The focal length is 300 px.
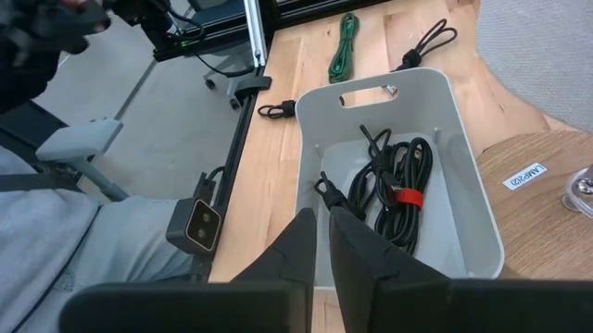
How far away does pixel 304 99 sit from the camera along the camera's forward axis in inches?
11.87

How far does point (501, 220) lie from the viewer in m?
0.221

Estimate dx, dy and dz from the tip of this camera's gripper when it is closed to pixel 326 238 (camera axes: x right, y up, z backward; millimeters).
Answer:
(21, -49, -180)

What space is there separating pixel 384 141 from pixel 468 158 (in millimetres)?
109

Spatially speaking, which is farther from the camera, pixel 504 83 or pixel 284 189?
pixel 284 189

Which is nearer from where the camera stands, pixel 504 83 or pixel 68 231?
pixel 504 83

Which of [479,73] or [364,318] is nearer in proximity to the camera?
[364,318]

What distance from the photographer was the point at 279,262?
2.55 inches

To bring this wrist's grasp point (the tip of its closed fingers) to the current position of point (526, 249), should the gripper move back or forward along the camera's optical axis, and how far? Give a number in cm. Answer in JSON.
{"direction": "forward", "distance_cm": 9.6}

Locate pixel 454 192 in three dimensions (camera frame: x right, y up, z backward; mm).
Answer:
(140, -21, -260)

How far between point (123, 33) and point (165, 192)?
9.409 ft

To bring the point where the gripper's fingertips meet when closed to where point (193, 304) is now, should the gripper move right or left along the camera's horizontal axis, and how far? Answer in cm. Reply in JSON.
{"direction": "left", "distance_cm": 2.2}

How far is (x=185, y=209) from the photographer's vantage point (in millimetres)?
302

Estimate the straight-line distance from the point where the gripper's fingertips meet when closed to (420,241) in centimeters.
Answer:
18.2

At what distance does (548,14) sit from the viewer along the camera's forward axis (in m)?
0.091

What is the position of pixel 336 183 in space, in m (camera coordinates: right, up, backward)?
(0.045, -0.016, -0.320)

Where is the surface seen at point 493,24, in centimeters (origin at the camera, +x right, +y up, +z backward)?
(7.4, 5.4, -11.0)

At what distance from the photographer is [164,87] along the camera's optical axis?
2386 millimetres

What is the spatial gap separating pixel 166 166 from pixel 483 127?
1.754 metres

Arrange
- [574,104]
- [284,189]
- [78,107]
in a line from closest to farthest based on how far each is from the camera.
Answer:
[574,104] < [284,189] < [78,107]

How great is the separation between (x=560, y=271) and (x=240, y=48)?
0.635 meters

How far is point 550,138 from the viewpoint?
9.71 inches

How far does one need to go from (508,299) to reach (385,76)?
277 mm

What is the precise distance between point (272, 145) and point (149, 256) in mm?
433

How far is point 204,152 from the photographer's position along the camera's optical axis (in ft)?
5.697

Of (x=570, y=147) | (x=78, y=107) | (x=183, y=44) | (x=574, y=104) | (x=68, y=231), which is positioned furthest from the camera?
(x=78, y=107)

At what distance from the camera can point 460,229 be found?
24.4 cm
